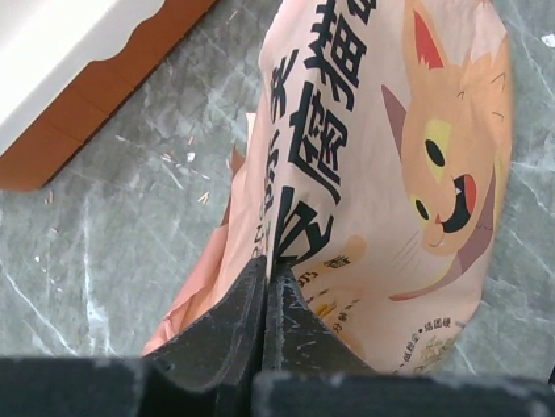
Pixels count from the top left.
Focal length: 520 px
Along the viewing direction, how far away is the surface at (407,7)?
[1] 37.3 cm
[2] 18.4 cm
[2] 18.4 cm
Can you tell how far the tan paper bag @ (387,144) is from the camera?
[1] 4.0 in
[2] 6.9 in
[2] 6.9 in
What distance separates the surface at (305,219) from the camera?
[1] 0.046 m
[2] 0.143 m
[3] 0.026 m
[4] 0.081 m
[2] 0.143 m
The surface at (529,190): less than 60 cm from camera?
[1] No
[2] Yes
[2] Yes
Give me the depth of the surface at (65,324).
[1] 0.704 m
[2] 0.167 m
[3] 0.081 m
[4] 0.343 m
[4] 0.343 m
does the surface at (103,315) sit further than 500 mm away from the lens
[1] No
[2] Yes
[1] No
